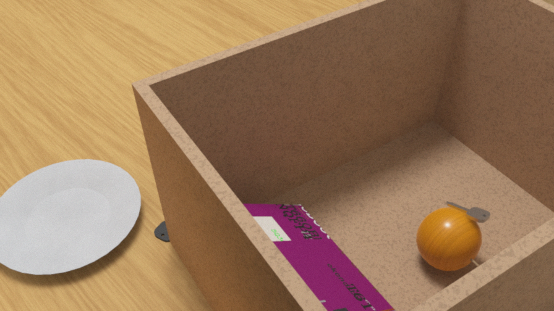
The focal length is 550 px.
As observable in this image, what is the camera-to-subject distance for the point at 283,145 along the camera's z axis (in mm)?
612

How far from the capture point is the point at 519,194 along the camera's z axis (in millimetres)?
659

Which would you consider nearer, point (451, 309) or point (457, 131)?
point (451, 309)

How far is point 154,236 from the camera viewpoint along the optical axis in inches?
24.67

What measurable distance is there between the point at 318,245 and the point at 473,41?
0.998ft

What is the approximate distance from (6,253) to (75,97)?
292mm

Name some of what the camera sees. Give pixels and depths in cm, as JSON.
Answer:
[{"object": "plate", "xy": [66, 216], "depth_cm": 64.4}, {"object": "key", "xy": [472, 212], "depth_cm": 55.4}]

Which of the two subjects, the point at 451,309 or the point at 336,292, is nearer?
the point at 451,309

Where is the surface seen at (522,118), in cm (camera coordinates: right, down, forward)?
(27.7, -4.2, 62.5)

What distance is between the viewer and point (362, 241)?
613 mm

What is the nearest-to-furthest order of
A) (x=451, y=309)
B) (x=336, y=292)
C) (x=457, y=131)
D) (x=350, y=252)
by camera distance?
(x=451, y=309), (x=336, y=292), (x=350, y=252), (x=457, y=131)

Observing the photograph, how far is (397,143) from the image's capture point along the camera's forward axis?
0.727m

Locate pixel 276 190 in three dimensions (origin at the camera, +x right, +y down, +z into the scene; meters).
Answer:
(-0.001, 0.041, 0.654)

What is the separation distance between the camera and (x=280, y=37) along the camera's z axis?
1.690 feet

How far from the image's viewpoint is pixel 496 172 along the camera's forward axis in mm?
686

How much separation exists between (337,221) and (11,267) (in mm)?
354

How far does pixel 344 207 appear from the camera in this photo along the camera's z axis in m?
0.650

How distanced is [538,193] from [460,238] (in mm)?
169
